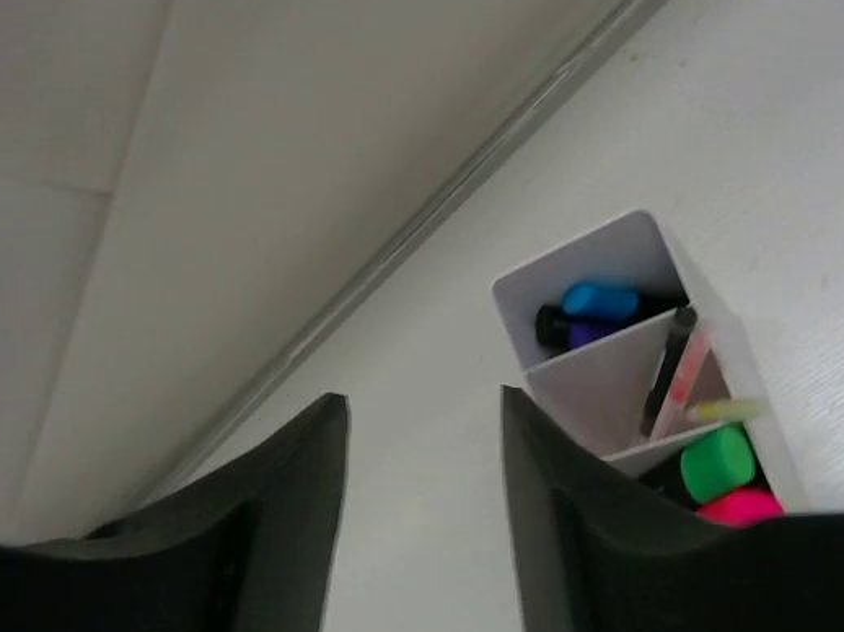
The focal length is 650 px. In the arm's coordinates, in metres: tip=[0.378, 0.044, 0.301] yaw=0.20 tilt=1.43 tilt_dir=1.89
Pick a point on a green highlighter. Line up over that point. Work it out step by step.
Green highlighter: pixel (716, 460)
Where the gripper would land: (777, 553)
Error right in the image: about 0.007 m, ignoring height (the point only appears left of the landing spot because of the viewpoint)
Error up in the image: about 0.027 m
Image right, in the arm's axes = (cos(yaw), sin(yaw)) = (cos(0.20), sin(0.20)) = (0.980, 0.199)
Image up, in the arm's axes = (-sin(yaw), cos(yaw)) = (-0.199, 0.980)
Move = error right * image right + error up * image up = 0.007 * (0.980, 0.199) + 0.027 * (-0.199, 0.980) = (0.001, 0.028) m
Goal = tip + move = (0.378, 0.044) + (0.001, 0.028) = (0.379, 0.072) m
Length of the move = sqrt(0.001^2 + 0.028^2) = 0.028 m
Lined up already (within 0.02 m)? 0.028 >= 0.02, so no
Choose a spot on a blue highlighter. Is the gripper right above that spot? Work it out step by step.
Blue highlighter: pixel (598, 300)
Where the gripper would land: (777, 553)
Error right in the image: about -0.033 m
Error up in the image: about 0.120 m
Image right, in the arm's axes = (cos(yaw), sin(yaw)) = (cos(0.20), sin(0.20)) = (0.980, 0.199)
Image up, in the arm's axes = (-sin(yaw), cos(yaw)) = (-0.199, 0.980)
Move = error right * image right + error up * image up = -0.033 * (0.980, 0.199) + 0.120 * (-0.199, 0.980) = (-0.056, 0.111) m
Goal = tip + move = (0.378, 0.044) + (-0.056, 0.111) = (0.322, 0.155) m
Length of the move = sqrt((-0.056)^2 + 0.111^2) = 0.124 m
Lined up (within 0.02 m)? 0.124 >= 0.02, so no
